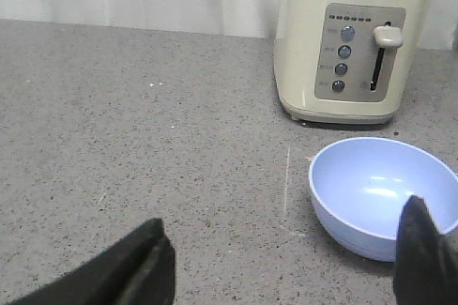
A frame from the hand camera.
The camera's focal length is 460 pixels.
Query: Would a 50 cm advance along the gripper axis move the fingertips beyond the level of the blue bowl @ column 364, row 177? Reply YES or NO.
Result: YES
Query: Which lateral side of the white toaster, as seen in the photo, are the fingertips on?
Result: left
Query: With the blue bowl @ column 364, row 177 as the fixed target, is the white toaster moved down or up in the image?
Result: down
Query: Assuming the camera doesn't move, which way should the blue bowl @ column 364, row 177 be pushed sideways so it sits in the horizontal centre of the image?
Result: left
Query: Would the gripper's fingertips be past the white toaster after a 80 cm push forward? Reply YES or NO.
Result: YES
